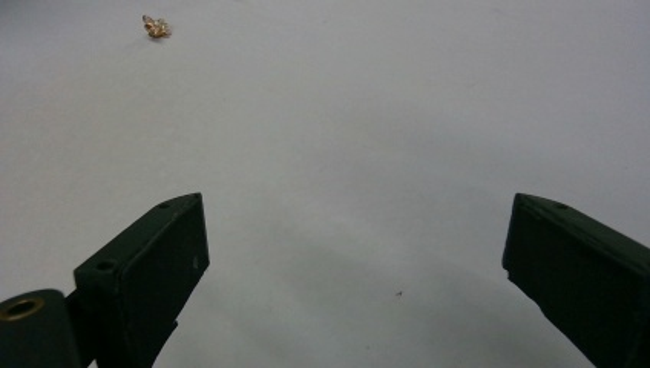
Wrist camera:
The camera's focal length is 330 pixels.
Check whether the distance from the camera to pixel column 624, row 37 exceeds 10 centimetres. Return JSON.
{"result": true}
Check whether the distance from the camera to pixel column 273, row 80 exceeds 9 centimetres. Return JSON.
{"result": true}
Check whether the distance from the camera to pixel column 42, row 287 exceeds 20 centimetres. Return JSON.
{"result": false}
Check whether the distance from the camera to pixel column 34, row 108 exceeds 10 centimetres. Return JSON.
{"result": true}
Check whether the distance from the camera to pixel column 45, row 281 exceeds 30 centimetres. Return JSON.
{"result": false}
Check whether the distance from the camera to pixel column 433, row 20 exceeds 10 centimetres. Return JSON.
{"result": true}
